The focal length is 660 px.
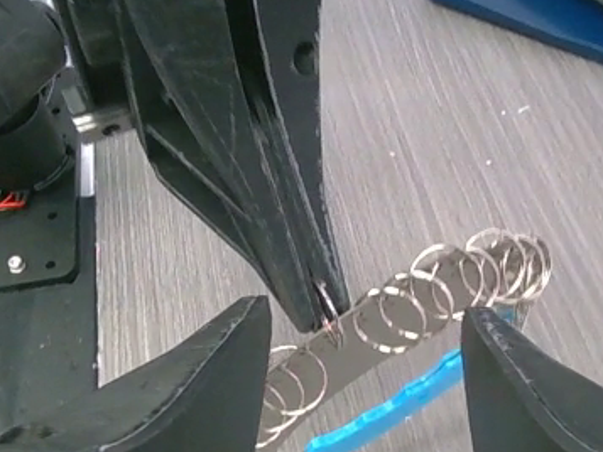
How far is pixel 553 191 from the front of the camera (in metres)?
0.468

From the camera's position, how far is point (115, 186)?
0.487 metres

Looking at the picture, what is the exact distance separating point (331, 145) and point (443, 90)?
0.357 feet

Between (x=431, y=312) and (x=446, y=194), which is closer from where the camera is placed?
(x=431, y=312)

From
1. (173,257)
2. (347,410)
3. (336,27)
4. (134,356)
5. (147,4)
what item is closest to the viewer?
(147,4)

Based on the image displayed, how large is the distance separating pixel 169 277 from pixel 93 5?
0.290 meters

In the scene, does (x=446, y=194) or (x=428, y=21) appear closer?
(x=446, y=194)

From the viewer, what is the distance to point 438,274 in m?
0.197

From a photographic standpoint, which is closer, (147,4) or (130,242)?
(147,4)

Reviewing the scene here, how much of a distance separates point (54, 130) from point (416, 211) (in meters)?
0.251

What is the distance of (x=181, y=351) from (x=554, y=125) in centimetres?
46.1

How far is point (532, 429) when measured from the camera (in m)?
0.078

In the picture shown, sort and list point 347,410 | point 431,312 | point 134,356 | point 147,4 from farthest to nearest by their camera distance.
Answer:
point 134,356
point 347,410
point 431,312
point 147,4

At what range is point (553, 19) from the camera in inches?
22.52

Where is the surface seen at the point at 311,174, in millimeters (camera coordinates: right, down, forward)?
(3, -15, 189)

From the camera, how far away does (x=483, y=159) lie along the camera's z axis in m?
0.487

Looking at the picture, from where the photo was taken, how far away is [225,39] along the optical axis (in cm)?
16.4

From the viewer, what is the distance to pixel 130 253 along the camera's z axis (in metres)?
0.453

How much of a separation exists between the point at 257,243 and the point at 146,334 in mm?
239

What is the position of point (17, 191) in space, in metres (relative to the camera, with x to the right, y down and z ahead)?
(-0.189, -0.023, 0.467)

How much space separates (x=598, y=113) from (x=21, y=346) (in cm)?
44.8

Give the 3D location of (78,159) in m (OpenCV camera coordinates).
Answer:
(-0.159, -0.048, 0.497)

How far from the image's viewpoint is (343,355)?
20.4cm
